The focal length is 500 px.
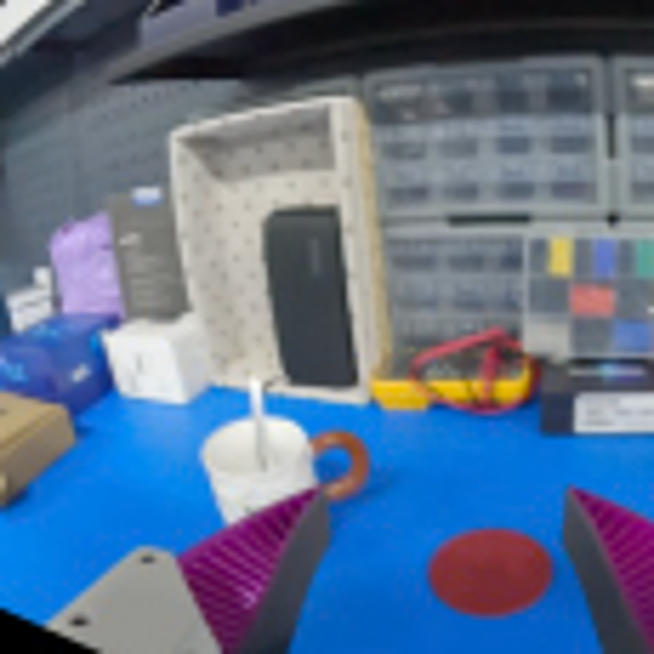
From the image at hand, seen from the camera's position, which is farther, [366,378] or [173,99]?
[173,99]

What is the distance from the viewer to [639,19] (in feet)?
1.408

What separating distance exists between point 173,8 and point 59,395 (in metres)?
0.546

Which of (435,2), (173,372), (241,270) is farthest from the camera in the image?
(241,270)

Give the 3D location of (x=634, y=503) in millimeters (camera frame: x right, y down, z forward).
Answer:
(243, 152, 333)

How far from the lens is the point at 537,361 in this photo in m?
0.520

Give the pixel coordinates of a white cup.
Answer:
(258,469)

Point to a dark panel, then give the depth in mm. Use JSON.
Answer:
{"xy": [281, 241], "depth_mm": 556}

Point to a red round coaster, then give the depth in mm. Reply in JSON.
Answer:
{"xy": [491, 565], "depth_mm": 314}

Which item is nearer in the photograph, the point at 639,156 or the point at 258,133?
the point at 639,156

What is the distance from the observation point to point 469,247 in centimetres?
55.8

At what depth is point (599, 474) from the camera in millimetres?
379

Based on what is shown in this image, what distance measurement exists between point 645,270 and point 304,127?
424mm

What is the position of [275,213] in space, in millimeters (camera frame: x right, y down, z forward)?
(-61, -127, 556)

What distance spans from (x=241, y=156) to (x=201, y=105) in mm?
292

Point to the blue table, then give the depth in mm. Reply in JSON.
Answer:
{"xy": [457, 645], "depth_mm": 266}

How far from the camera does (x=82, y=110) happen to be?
3.202ft

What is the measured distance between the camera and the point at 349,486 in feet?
1.275

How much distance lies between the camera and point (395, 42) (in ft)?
2.102

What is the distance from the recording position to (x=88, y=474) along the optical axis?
51.3 centimetres

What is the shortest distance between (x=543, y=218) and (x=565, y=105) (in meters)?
0.133
